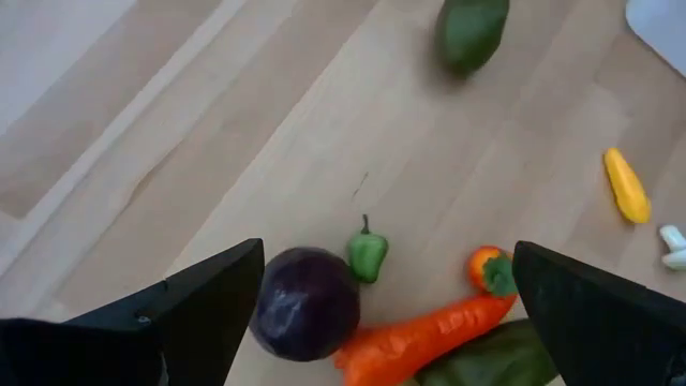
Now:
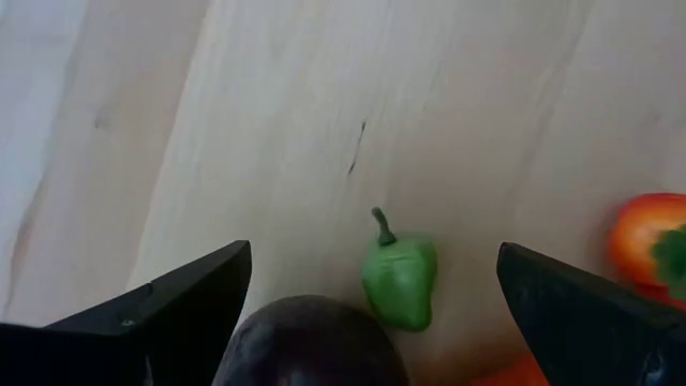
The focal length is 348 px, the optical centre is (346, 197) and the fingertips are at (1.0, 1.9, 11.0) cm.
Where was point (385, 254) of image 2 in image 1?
[364, 236]
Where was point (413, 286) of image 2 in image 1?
[373, 257]
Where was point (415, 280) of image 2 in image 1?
[376, 254]
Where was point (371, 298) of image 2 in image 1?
[351, 258]
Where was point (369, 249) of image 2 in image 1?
[354, 233]
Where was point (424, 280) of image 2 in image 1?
[380, 256]
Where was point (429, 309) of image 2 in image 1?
[377, 272]
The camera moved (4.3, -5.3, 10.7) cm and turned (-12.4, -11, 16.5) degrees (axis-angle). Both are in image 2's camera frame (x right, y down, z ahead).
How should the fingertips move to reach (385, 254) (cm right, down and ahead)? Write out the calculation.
In image 1: (364, 236)
Lens distortion: small
Corrected for the turn = (364, 236) rotated by (12.4, 11, -16.5) degrees = (432, 144)
Disparity in y = 144 - 254 = -110 px
Pixels from centre = 144 - 197 = -53 px
Depth = (focal length * move down - pixels from centre * move ahead) / disparity = (348 * (-5.3) - (-53) * 10.7) / (-110) = (-1844.4 - (-567.1)) / (-110) = -1277.3 / (-110) = 11.6 cm
Right of the camera = (x - centre x) * depth / focal length = (385 - 346) * 11.6 / 348 = 1.3 cm
Down from the camera = (y - centre y) * depth / focal length = (254 - 197) * 11.6 / 348 = 1.9 cm
Offset = (right, down, depth) - fingertips = (1.3, 1.9, 11.6) - (1.0, 1.9, 11.0) = (0.3, 0.0, 0.6) cm
Between the fingers? maybe
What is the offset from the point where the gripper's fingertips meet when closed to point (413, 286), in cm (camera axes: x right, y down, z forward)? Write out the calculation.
In image 1: (373, 257)
Lens distortion: small
Corrected for the turn = (373, 257) rotated by (12.4, 11, -16.5) degrees = (446, 163)
Disparity in y = 163 - 286 = -123 px
Pixels from centre = 163 - 197 = -34 px
Depth = (focal length * move down - pixels from centre * move ahead) / disparity = (348 * (-5.3) - (-34) * 10.7) / (-123) = (-1844.4 - (-363.8)) / (-123) = -1480.6 / (-123) = 12.0 cm
Right of the camera = (x - centre x) * depth / focal length = (413 - 346) * 12.0 / 348 = 2.3 cm
Down from the camera = (y - centre y) * depth / focal length = (286 - 197) * 12.0 / 348 = 3.1 cm
Offset = (right, down, depth) - fingertips = (2.3, 3.1, 12.0) - (1.0, 1.9, 11.0) = (1.3, 1.2, 1.0) cm
Between the fingers? maybe
